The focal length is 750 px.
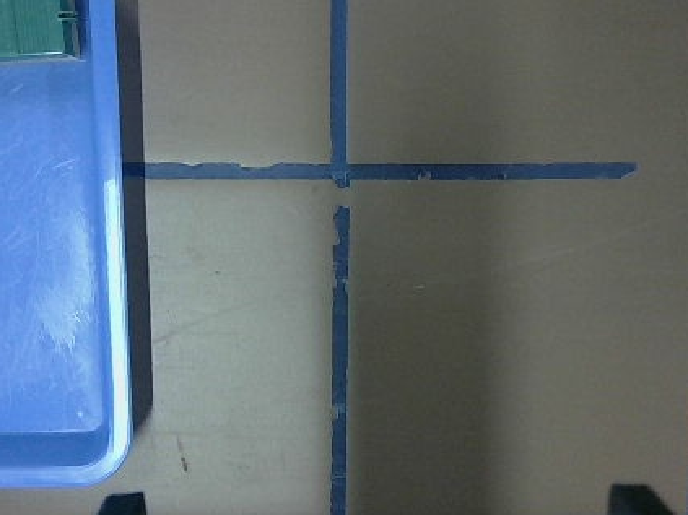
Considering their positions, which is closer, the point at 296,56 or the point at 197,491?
the point at 296,56

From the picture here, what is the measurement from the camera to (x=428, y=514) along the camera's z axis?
511mm

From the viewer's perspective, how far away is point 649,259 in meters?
0.487

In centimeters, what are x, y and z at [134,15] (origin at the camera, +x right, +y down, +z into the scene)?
(-12.6, -14.6, 44.5)

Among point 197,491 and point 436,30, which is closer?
point 436,30

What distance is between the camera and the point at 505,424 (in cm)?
50.2

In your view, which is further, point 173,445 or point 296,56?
point 173,445

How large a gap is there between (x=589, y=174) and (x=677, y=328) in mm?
117

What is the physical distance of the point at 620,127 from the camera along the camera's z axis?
0.472 m

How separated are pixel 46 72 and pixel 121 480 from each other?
26.6 cm

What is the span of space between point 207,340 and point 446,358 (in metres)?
0.154

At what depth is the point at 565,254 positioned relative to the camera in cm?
48.4

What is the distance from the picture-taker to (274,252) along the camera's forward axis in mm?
475

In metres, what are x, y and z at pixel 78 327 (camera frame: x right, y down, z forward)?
(-0.169, 0.045, 0.475)

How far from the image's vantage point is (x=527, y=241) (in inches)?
18.96

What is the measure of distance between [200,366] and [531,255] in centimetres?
22.2

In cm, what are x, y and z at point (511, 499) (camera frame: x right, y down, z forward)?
(11.1, 16.1, 51.2)

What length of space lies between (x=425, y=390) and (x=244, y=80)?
229mm

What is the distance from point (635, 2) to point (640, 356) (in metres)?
0.223

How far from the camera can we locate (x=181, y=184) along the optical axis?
1.521ft

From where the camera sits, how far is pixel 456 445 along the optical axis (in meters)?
0.503
